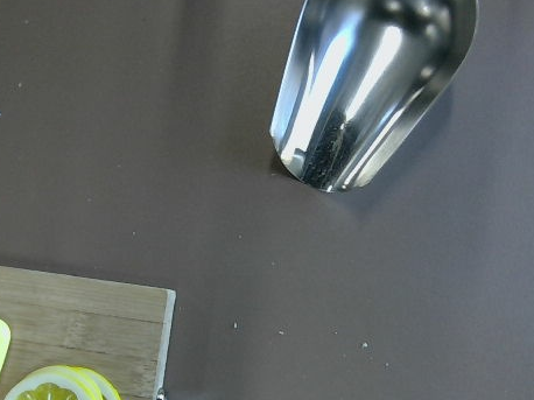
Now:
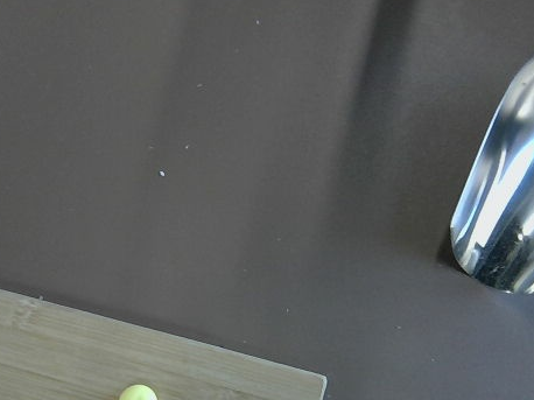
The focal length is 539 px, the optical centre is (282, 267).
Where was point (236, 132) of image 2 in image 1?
[66, 65]
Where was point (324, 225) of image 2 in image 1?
[161, 147]
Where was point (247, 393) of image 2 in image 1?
[97, 313]
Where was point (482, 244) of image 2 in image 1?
[303, 149]
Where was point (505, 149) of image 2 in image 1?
[313, 54]
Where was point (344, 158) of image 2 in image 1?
[174, 79]
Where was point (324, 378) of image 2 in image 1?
[171, 291]
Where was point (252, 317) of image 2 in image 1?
[100, 244]
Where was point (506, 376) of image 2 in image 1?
[341, 269]
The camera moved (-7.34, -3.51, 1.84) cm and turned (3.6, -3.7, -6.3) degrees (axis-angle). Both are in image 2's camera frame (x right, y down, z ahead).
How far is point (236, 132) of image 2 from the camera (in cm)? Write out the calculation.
Same point in image 1: (66, 65)
Lens distortion: small
Corrected for the turn = (66, 65) rotated by (-3.6, 3.7, 6.3) degrees = (130, 87)
Parallax in x = 130 - 236 = -106 px
Pixels from centre = 130 - 282 = -152 px
Depth = (focal length * move right - pixels from centre * move ahead) / parallax = (539 * (-7.34) - (-152) * 1.84) / (-106) = (-3956.26 - (-279.68)) / (-106) = -3676.58 / (-106) = 34.7 cm
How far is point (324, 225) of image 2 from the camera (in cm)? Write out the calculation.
Same point in image 1: (161, 147)
Lens distortion: small
Corrected for the turn = (161, 147) rotated by (-3.6, 3.7, 6.3) degrees = (210, 173)
Parallax in x = 210 - 324 = -114 px
Pixels from centre = 210 - 282 = -72 px
Depth = (focal length * move right - pixels from centre * move ahead) / parallax = (539 * (-7.34) - (-72) * 1.84) / (-114) = (-3956.26 - (-132.48)) / (-114) = -3823.78 / (-114) = 33.5 cm
